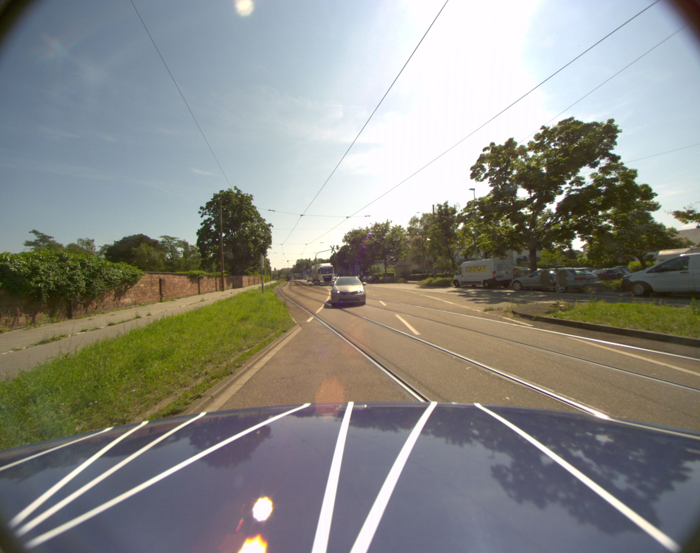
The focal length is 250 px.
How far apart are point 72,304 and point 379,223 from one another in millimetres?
46058

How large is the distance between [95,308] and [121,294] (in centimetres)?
187

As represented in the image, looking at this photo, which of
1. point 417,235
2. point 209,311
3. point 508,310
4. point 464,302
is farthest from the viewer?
point 417,235

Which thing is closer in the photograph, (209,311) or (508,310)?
(508,310)

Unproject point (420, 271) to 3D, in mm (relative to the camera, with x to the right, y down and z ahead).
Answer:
(14795, -1624, 52390)

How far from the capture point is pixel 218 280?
92.0 ft

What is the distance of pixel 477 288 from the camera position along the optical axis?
22.9 meters

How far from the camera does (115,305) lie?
41.1 ft

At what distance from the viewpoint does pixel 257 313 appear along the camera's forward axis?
10325mm

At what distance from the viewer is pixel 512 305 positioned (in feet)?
34.9

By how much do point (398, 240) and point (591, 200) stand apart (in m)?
29.3

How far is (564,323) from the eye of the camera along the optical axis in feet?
20.8

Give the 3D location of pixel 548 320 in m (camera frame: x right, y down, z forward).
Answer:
(5.45, 1.14, 6.79)

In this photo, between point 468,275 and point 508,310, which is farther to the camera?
point 468,275

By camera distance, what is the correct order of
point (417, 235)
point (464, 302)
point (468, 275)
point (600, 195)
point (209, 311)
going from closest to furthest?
point (209, 311)
point (464, 302)
point (600, 195)
point (468, 275)
point (417, 235)

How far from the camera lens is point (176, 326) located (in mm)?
7870

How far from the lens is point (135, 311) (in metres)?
13.1

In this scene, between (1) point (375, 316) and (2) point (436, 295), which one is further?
(2) point (436, 295)

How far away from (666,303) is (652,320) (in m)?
7.75

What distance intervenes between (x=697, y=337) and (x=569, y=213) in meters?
16.4

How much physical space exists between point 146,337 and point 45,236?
106405 mm

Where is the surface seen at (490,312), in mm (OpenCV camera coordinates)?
(4982, 1181, 8815)

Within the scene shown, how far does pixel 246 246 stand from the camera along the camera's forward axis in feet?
117
